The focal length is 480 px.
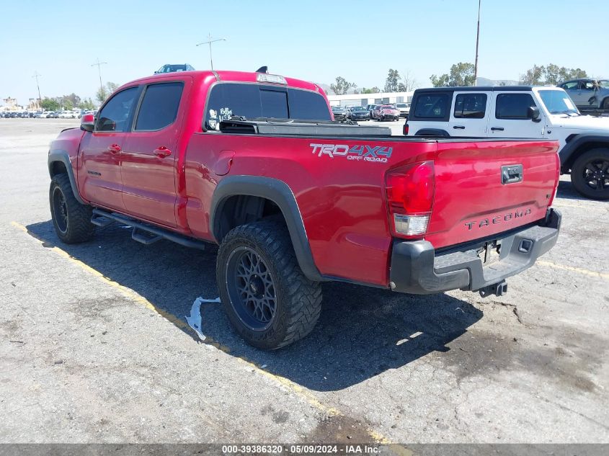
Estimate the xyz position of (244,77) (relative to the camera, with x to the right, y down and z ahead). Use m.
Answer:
(-0.56, -1.41, 4.45)

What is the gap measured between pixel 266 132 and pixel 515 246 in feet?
6.60

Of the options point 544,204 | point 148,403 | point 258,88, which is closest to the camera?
point 148,403

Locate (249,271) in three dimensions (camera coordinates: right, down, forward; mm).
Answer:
(-408, 322, 3549)

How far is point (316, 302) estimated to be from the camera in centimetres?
325

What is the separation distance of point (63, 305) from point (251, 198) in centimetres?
208

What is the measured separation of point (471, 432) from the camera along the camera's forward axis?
8.41 feet

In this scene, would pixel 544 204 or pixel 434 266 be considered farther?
pixel 544 204

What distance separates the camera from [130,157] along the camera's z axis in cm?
466

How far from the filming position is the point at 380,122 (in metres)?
34.9

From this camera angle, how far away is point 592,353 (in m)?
3.36

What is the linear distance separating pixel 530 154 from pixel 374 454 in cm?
225

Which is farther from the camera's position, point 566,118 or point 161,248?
point 566,118

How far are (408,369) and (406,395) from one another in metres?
0.31

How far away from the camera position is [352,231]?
277 cm

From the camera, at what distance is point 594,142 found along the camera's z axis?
334 inches

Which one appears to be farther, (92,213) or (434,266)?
(92,213)

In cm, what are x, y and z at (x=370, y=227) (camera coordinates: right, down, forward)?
(37, 0, 269)

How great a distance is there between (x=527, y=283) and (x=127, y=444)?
3.88m

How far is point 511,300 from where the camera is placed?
432 cm

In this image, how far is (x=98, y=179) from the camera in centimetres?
534

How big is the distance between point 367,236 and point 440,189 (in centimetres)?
48

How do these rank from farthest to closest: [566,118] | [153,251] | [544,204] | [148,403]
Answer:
[566,118] > [153,251] > [544,204] > [148,403]
